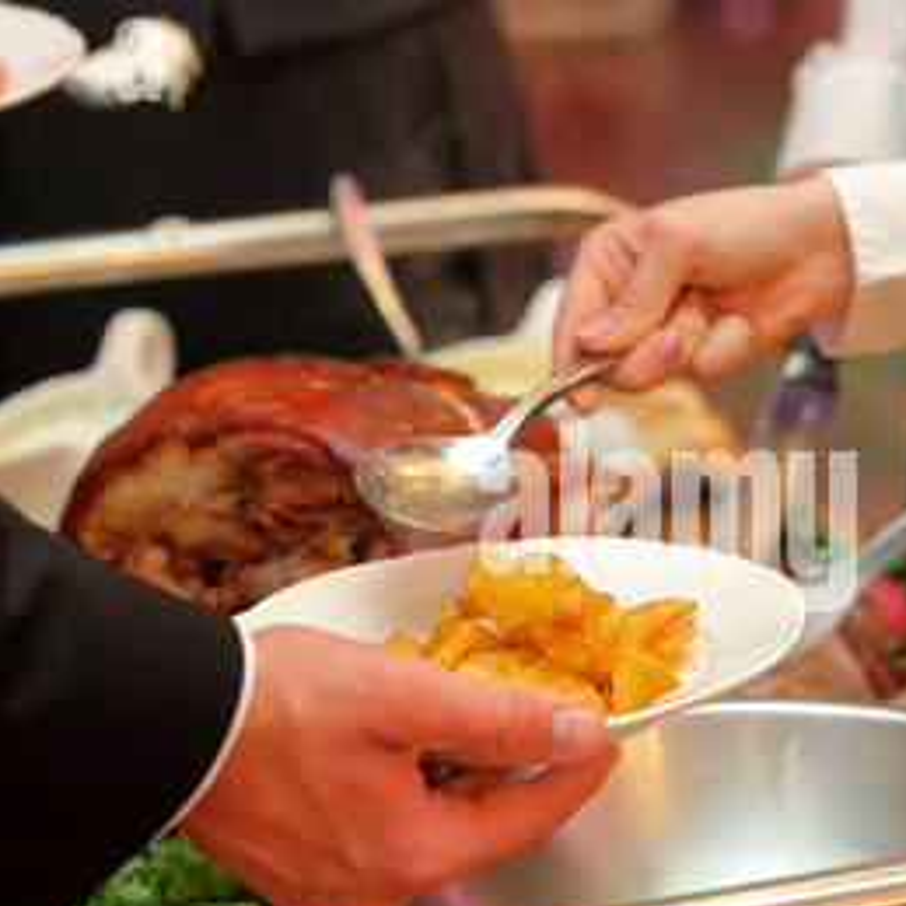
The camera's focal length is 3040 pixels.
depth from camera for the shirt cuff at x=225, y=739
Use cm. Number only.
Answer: 108.6
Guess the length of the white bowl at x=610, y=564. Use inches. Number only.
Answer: 8.8
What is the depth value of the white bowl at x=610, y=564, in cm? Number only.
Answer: 124.5
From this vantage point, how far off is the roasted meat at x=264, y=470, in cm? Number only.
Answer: 149.0
